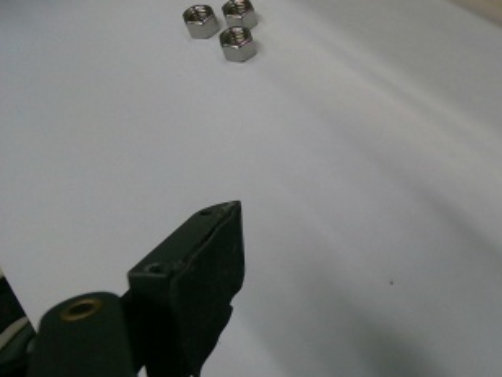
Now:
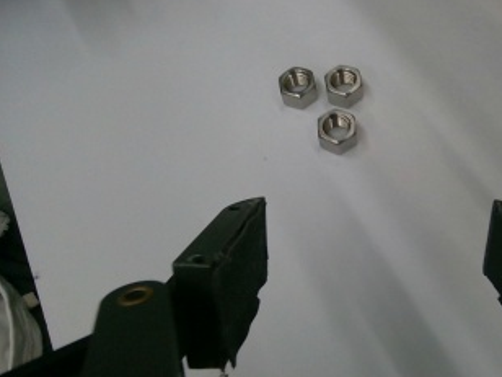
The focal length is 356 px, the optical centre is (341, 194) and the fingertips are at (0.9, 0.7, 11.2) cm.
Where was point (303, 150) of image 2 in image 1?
[212, 65]
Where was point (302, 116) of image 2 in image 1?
[207, 43]
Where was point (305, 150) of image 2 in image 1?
[213, 65]
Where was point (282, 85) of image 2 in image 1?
[187, 19]
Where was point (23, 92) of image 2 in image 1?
out of view
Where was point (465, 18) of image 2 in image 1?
out of view
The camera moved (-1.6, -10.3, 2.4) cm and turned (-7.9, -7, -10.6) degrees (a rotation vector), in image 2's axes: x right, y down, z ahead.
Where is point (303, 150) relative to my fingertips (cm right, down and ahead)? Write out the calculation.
In image 1: (212, 65)
Lens distortion: small
Without the rotation = (212, 65) rotated by (7.9, 7, 10.6) degrees = (283, -7)
Shift in y = -7 − 150 = -157 px
Pixels from centre = -7 − 194 = -201 px
Depth = (focal length × move down − pixels from centre × move ahead) ÷ shift = (356 × (-10.3) − (-201) × 2.4) ÷ (-157) = (-3666.8 − (-482.4)) ÷ (-157) = -3184.4 ÷ (-157) = 20.3 cm
Right of the camera = (x − centre x) × depth ÷ focal length = (303 − 341) × 20.3 ÷ 356 = -2.2 cm
Down from the camera = (y − centre y) × depth ÷ focal length = (150 − 194) × 20.3 ÷ 356 = -2.5 cm
From the fingertips = (right, down, depth) − fingertips = (-2.2, -2.5, 20.3) − (0.9, 0.7, 11.2) = (-3.1, -3.2, 9.1) cm
Between the fingers? no
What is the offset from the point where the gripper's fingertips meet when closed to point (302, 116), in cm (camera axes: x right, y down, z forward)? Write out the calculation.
In image 1: (207, 43)
Lens distortion: small
Without the rotation = (207, 43) rotated by (7.9, 7, 10.6) degrees = (282, -32)
Shift in y = -32 − 116 = -148 px
Pixels from centre = -32 − 194 = -226 px
Depth = (focal length × move down − pixels from centre × move ahead) ÷ shift = (356 × (-10.3) − (-226) × 2.4) ÷ (-148) = (-3666.8 − (-542.4)) ÷ (-148) = -3124.4 ÷ (-148) = 21.1 cm
Right of the camera = (x − centre x) × depth ÷ focal length = (302 − 341) × 21.1 ÷ 356 = -2.3 cm
Down from the camera = (y − centre y) × depth ÷ focal length = (116 − 194) × 21.1 ÷ 356 = -4.6 cm
From the fingertips = (right, down, depth) − fingertips = (-2.3, -4.6, 21.1) − (0.9, 0.7, 11.2) = (-3.2, -5.3, 9.9) cm
Between the fingers? no
